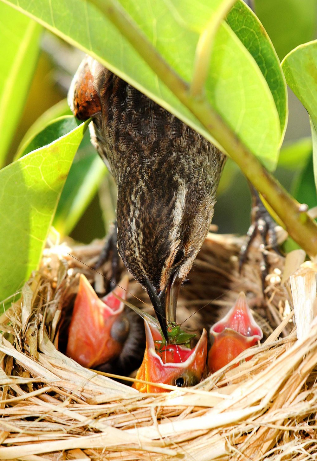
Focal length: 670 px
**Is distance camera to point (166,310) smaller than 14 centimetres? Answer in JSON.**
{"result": false}

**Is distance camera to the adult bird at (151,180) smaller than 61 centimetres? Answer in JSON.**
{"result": true}

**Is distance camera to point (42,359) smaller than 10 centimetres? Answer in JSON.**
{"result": false}

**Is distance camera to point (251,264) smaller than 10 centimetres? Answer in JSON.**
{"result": false}

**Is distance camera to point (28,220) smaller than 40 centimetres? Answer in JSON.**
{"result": true}

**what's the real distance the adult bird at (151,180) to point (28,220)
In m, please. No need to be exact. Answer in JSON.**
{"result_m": 0.05}

